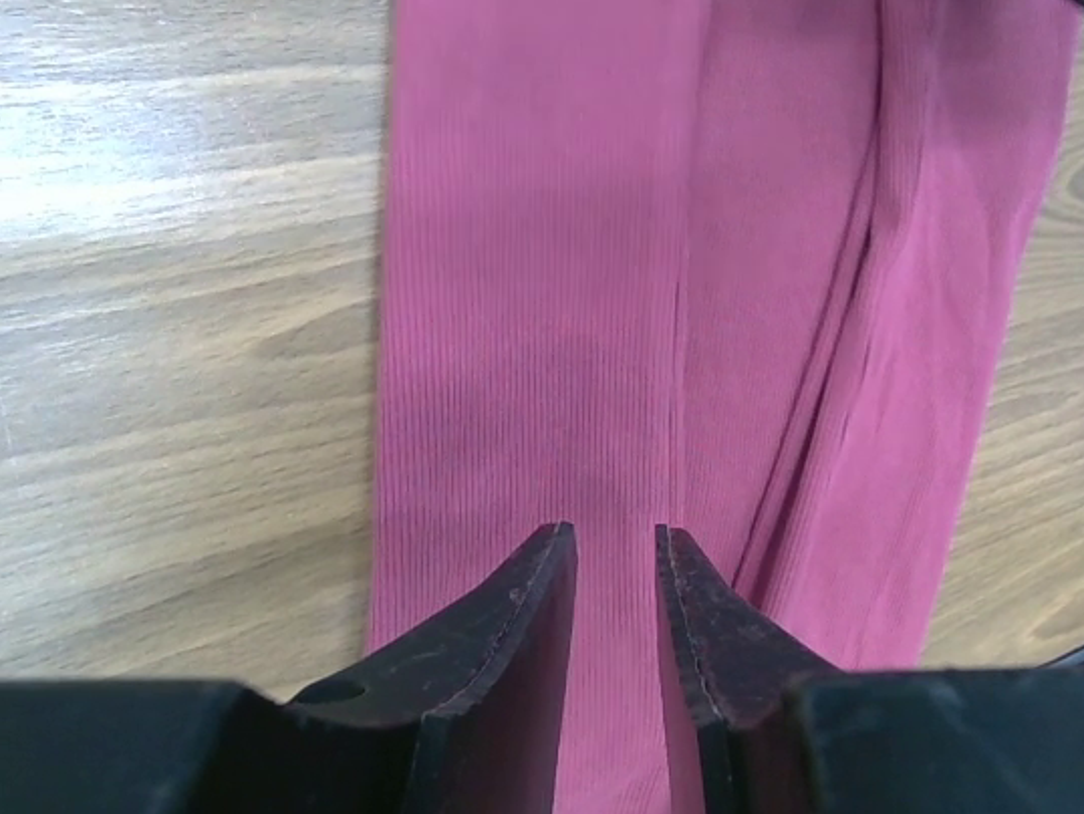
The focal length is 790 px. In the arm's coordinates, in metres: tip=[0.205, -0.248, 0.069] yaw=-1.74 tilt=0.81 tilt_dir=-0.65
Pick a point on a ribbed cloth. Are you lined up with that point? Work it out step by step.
Ribbed cloth: at (712, 206)
Spot straight below the gripper: (525, 483)
Error right in the image ≈ 0.053 m
Error up in the image ≈ 0.068 m
Image right, in the arm's axes = (cos(yaw), sin(yaw)) = (cos(-1.74), sin(-1.74)) = (-0.168, -0.986)
Image up, in the arm's axes = (-sin(yaw), cos(yaw)) = (0.986, -0.168)
Move = error right · image right + error up · image up = 0.053 · (-0.168, -0.986) + 0.068 · (0.986, -0.168) = (0.058, -0.064) m
Target = tip + move = (0.205, -0.248) + (0.058, -0.064) = (0.263, -0.312) m
Distance to move = √(0.058² + (-0.064)²) = 0.086 m
Lined up (within 0.02 m)? 0.086 ≥ 0.02, so no
